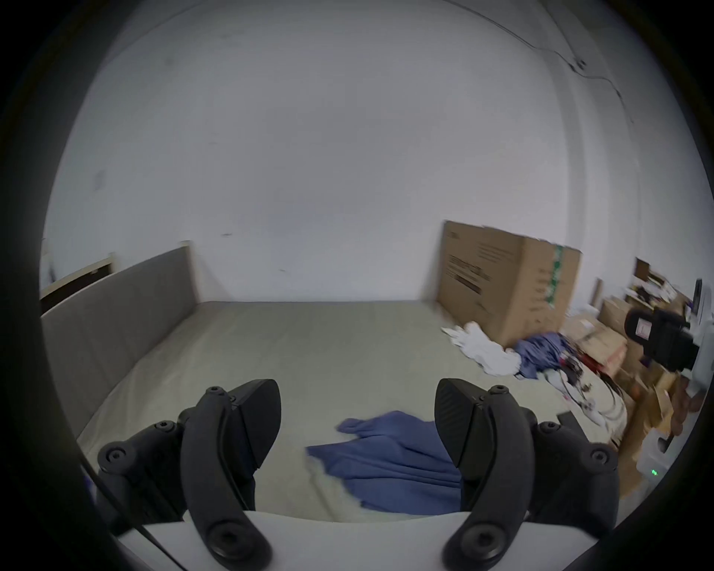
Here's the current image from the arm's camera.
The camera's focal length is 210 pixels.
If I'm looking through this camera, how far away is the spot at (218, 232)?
39.4 inches
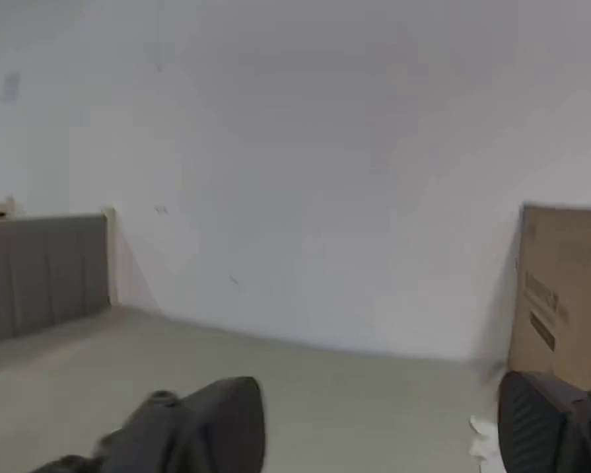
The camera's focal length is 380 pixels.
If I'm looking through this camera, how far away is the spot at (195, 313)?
54.8 inches
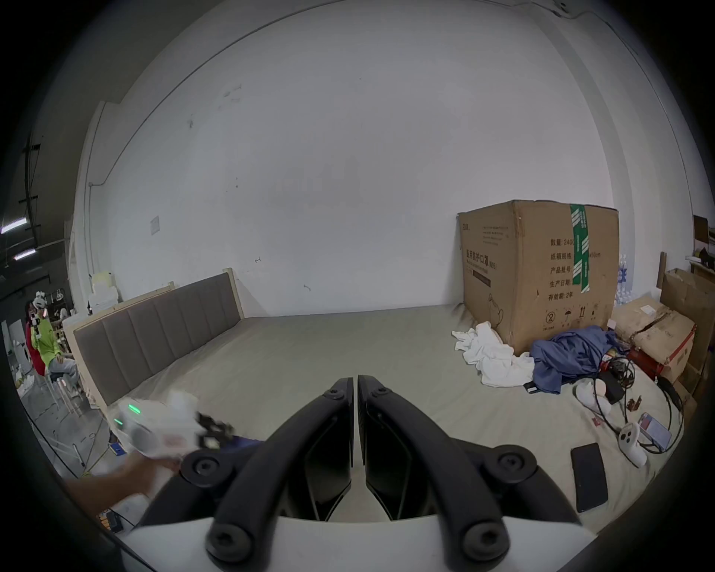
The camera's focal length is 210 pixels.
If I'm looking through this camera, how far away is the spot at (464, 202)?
39.2 inches
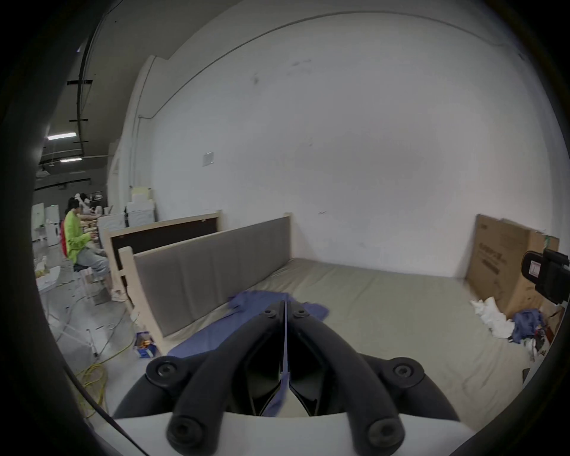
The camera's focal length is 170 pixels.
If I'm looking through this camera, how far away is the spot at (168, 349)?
16.6 inches
